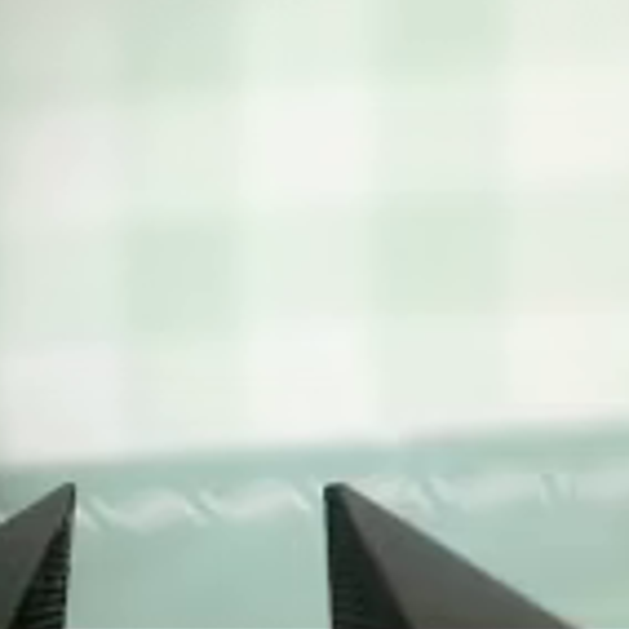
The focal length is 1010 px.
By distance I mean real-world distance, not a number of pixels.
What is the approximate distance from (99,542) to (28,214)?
113 mm

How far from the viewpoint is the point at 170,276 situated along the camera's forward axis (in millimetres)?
328

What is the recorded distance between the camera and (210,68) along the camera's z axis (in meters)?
0.323

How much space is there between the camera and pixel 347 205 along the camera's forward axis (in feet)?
1.066

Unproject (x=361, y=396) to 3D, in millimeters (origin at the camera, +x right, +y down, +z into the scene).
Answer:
(15, 26, 327)

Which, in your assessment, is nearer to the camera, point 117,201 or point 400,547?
point 400,547

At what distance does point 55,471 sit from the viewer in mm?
334

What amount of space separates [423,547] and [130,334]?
0.610 ft

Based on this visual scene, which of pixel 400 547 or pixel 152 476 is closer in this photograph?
pixel 400 547

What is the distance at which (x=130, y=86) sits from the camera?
1.063 feet

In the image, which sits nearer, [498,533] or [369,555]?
[369,555]

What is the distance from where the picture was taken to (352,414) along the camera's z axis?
32.8 centimetres

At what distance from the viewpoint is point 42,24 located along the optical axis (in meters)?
0.322

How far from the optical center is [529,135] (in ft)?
1.050

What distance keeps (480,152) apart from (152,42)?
10.9 cm

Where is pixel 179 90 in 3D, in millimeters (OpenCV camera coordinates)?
(-43, -72, 324)

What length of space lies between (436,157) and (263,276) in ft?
0.214

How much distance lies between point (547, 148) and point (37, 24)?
0.166 m

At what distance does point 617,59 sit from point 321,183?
0.311ft

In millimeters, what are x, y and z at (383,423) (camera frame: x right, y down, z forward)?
(22, 35, 327)

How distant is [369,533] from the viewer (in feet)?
0.556
